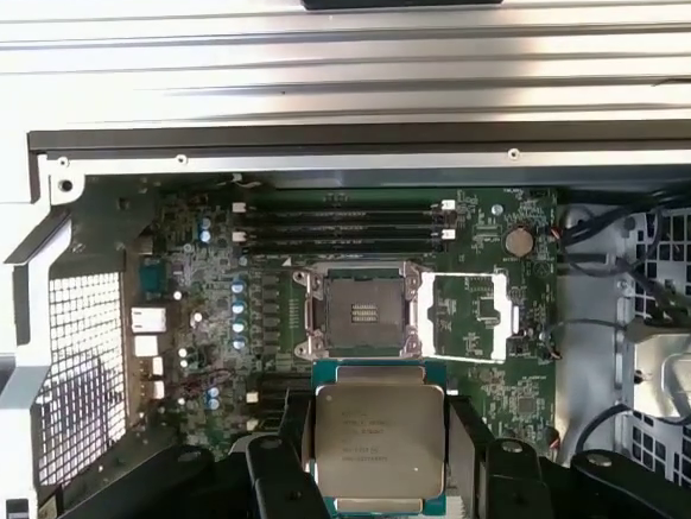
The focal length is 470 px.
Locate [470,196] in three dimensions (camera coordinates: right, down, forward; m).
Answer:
(0.091, -0.046, 0.343)

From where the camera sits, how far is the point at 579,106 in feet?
0.619

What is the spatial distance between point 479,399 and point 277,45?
0.920 ft

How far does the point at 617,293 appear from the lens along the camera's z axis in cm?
36.0

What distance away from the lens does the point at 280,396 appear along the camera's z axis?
1.121 feet

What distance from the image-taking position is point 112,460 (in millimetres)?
286

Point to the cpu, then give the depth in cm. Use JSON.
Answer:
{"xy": [378, 440], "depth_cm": 15.4}

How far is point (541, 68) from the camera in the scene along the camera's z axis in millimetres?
187

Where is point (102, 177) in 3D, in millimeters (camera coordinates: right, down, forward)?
(-106, -36, 203)

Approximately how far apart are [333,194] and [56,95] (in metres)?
0.188

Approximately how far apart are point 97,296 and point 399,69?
8.60 inches

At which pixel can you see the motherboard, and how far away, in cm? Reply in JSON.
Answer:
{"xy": [485, 371], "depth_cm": 34.8}

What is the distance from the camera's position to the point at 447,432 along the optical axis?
15.2 centimetres

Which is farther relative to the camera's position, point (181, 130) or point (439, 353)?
point (439, 353)

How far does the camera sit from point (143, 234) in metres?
0.320

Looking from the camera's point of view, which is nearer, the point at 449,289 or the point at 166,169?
the point at 166,169

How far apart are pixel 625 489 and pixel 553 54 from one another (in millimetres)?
160

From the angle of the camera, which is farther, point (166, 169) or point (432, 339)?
point (432, 339)

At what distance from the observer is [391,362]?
0.168m
